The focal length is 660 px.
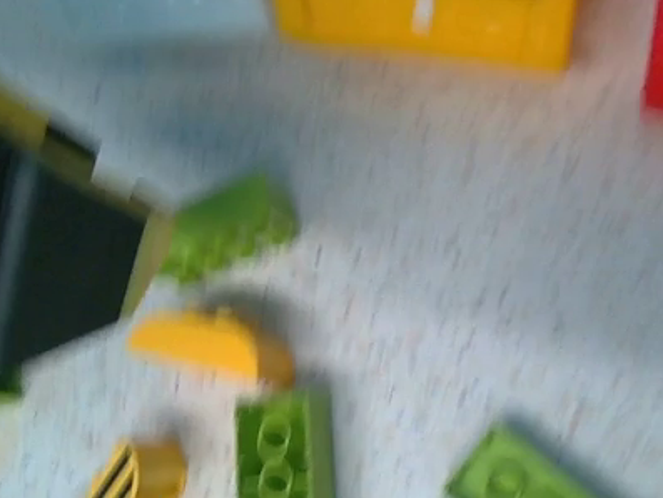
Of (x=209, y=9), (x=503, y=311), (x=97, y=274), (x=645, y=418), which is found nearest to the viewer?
(x=97, y=274)

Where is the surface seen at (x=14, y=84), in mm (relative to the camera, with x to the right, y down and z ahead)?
(-178, -92, 387)

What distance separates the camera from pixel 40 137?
0.235 m

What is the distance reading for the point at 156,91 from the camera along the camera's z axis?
1.123 ft

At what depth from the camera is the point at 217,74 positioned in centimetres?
32.9

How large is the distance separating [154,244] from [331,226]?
0.106 metres

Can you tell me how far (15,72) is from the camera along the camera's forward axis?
38.9 cm

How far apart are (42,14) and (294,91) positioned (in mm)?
181

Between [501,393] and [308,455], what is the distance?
0.244ft

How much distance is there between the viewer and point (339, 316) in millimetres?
268

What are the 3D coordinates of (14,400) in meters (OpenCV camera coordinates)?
(-0.154, 0.074, 0.321)

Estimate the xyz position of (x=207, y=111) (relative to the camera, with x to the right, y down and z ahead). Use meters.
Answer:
(-0.059, -0.066, 0.325)

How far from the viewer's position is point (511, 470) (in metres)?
0.215

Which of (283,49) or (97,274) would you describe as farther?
(283,49)

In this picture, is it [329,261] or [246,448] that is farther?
[329,261]

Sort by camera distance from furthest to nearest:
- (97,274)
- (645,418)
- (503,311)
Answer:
(503,311) → (645,418) → (97,274)

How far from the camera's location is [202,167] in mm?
317

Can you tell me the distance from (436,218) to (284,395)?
0.302 ft

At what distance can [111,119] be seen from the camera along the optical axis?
349mm

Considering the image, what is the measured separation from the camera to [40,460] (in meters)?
0.309

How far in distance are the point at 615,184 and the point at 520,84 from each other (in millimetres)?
57

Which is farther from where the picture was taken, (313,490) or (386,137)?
(386,137)

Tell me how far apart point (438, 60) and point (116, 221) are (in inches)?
6.48
